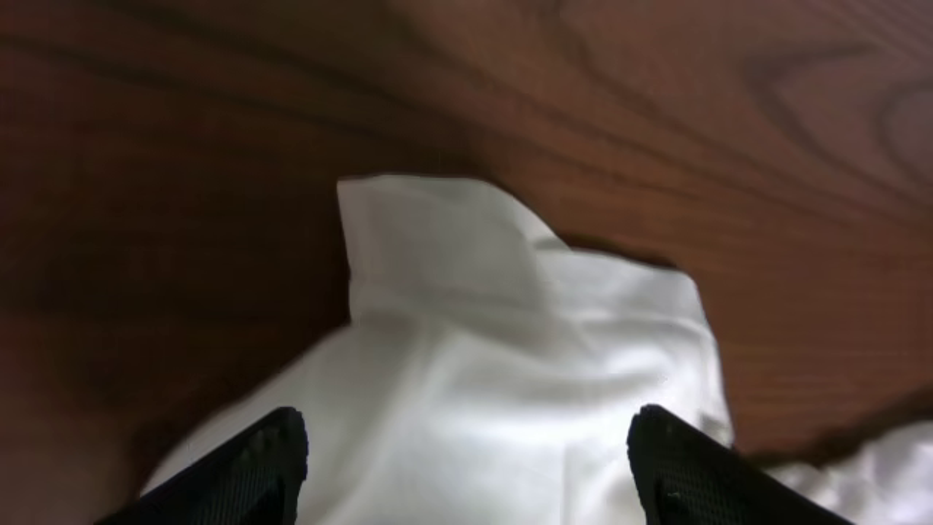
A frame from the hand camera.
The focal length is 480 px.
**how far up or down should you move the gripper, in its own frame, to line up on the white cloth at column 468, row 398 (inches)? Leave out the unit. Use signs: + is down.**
1.0

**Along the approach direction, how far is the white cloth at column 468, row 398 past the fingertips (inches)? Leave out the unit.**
1.4

